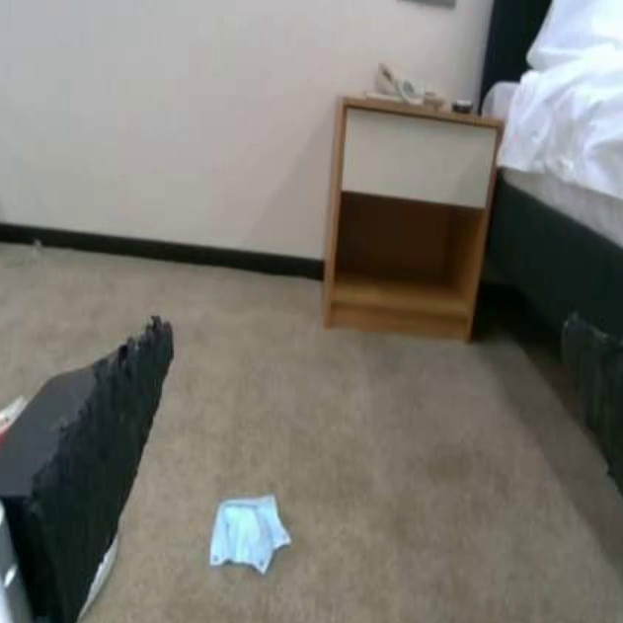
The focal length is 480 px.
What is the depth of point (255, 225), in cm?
151.1
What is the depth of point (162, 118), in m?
1.415
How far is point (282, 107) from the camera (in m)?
1.423
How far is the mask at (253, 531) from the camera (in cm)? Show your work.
Actual size ≈ 11.2 cm
Endpoints: (214, 525), (291, 537)
Size in pixels = √((291 − 214)² + (537 − 525)²) = 78 px
Depth = focal length × actual size / size in pixels = 480 × 11.2 / 78 = 68.9 cm
